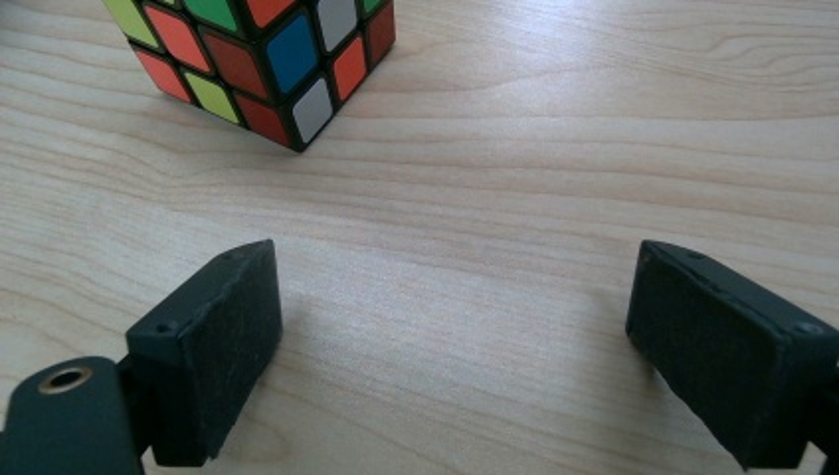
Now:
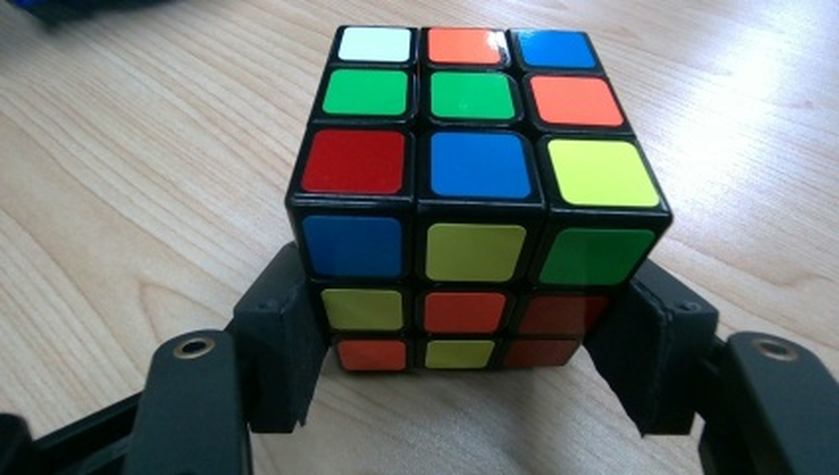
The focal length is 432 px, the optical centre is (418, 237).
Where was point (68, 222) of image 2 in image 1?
out of view
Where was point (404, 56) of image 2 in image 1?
out of view
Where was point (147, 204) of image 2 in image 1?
out of view
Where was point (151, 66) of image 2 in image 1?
out of view
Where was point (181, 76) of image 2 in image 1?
out of view
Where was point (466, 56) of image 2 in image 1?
out of view
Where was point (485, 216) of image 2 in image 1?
moved
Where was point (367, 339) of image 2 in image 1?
on the gripper
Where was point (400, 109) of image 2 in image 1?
out of view
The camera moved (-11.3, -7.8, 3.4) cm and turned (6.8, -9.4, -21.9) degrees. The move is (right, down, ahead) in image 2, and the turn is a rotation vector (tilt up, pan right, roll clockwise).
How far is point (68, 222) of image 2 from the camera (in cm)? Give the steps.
Match in image 1: out of view, so can't triangulate
Depth by eye ≈ 12.7 cm
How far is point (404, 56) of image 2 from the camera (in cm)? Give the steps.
Match in image 1: out of view, so can't triangulate
Depth by eye ≈ 7.7 cm
